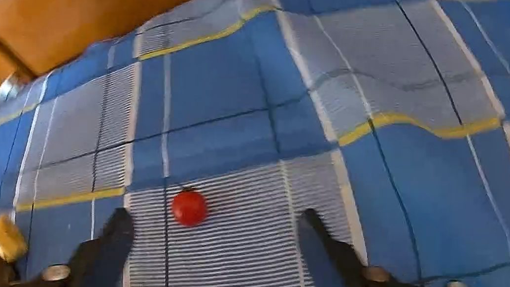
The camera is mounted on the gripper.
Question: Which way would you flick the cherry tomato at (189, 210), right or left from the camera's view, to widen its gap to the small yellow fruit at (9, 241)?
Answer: right

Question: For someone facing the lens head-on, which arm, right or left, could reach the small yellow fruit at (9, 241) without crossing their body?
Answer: right

